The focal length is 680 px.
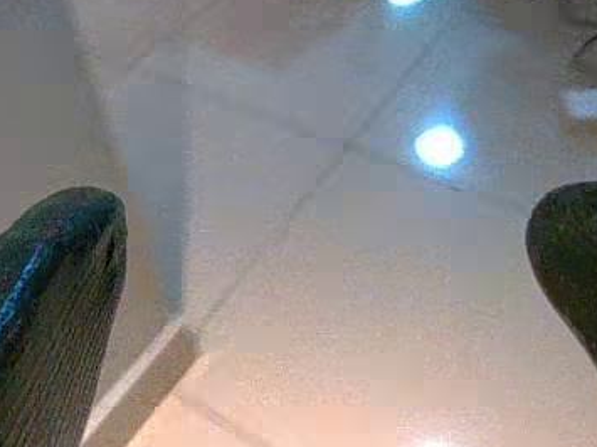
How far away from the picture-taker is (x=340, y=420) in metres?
0.864

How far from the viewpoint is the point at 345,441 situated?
2.786 ft

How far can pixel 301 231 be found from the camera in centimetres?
105.4

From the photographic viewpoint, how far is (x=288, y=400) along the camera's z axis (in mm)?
886

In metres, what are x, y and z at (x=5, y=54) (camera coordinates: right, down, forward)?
(-0.228, -0.131, 0.516)

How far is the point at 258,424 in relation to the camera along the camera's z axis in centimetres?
87.1

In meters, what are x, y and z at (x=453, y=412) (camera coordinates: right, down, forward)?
(0.190, 0.231, 0.857)

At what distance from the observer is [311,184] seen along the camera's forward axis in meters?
1.119

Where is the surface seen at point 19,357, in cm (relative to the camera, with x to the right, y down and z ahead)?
(-2.7, 1.3, 6.7)

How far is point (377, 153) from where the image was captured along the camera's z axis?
1.149 m

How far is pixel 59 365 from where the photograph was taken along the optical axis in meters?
0.076

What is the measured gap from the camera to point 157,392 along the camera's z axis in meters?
0.897

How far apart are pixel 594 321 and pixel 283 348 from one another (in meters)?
0.858
